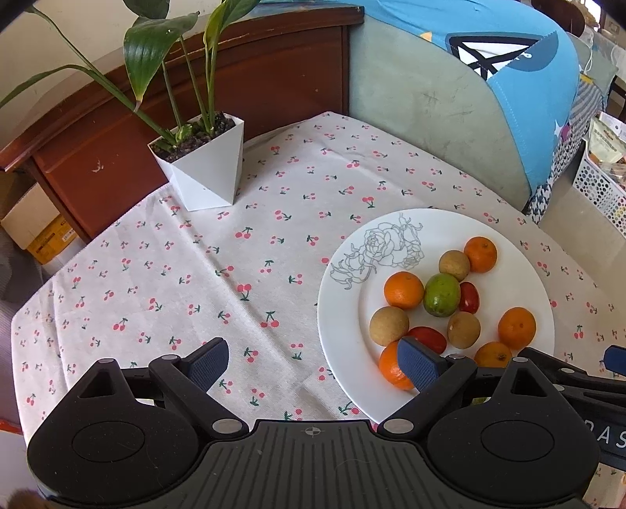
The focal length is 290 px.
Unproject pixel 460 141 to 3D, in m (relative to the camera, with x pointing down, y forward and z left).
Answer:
(-0.171, 0.327, -0.194)

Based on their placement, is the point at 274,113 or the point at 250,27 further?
the point at 274,113

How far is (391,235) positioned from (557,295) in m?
0.18

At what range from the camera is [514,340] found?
17.8 cm

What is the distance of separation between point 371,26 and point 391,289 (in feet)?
1.24

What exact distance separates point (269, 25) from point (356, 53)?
171mm

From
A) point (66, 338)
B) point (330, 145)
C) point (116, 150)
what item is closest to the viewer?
point (66, 338)

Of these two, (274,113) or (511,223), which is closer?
(511,223)

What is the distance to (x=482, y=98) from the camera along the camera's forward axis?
0.26 meters

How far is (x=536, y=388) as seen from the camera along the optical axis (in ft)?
0.21

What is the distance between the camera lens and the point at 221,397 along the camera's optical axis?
0.635ft

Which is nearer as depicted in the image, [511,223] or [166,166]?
[166,166]

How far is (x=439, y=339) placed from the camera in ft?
0.62

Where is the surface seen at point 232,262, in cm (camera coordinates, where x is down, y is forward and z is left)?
(-0.7, 26.2, 7.5)

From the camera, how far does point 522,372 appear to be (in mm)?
73

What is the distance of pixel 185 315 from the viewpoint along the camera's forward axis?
0.23 metres

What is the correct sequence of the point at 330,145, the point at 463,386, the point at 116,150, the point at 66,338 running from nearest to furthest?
the point at 463,386
the point at 66,338
the point at 116,150
the point at 330,145

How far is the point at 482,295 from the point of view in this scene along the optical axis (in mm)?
220

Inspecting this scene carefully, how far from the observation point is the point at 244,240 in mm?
277

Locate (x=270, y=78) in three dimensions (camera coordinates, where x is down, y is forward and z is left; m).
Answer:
(-0.252, 0.322, 0.057)

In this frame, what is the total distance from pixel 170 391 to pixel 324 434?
4.6 centimetres

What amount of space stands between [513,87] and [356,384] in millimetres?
335

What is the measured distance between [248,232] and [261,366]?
0.14 meters
